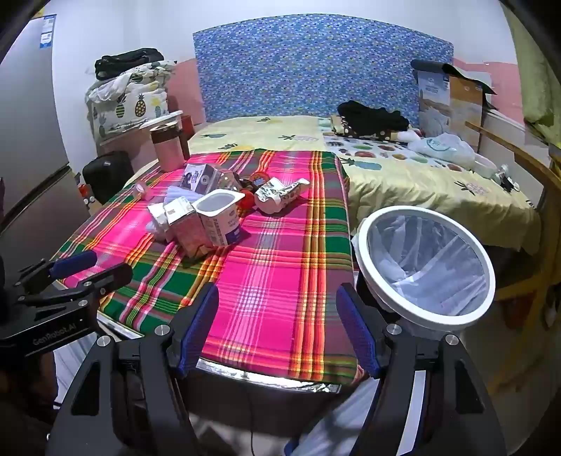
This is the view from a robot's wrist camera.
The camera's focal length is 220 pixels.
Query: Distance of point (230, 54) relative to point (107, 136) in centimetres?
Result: Approx. 102.0 centimeters.
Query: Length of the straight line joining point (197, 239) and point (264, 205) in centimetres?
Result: Approx. 12.4 centimeters.
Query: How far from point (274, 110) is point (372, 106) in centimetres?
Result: Approx. 70.4 centimeters.
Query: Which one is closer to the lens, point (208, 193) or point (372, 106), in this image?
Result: Point (208, 193).
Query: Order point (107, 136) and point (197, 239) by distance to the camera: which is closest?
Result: Point (197, 239).
